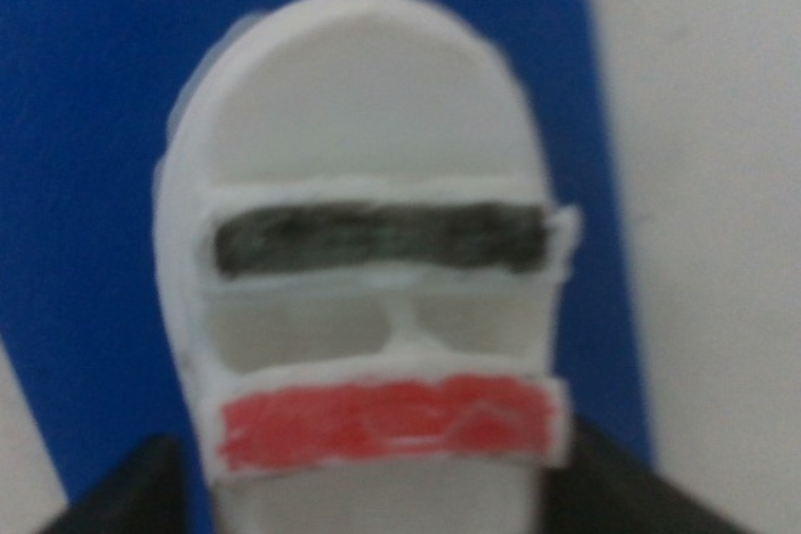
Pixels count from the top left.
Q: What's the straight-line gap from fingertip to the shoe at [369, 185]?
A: 4.5 cm
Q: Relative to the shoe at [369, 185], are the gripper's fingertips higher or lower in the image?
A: lower
